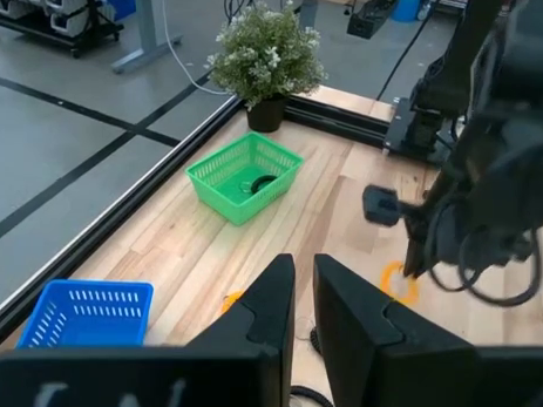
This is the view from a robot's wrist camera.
For the log: distance between the surface at (181,47) and the surface at (340,256)? Report lengths in cm. Answer in JSON. Answer: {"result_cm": 294}
Is the surface at (19,275) more remote from the camera than the surface at (171,325)? Answer in JSON. Answer: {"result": true}
Of the surface at (340,256) and the surface at (181,47), which has the smaller depth? Answer in JSON. Answer: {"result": "surface at (340,256)"}
distance from camera to the surface at (74,107)? Report lengths in cm. Answer in JSON. Answer: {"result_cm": 230}
Where along the depth axis is the surface at (191,127), counting from the camera? Report lengths in cm. Answer in JSON. Answer: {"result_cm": 225}
How far does the surface at (488,141) lie from the point of view of this shot? Report lengths in cm. Answer in JSON. Answer: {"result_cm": 31}
Measure the straight-line distance from the surface at (171,325) to the surface at (74,107). Report lengths in cm. Answer in JSON. Answer: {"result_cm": 227}
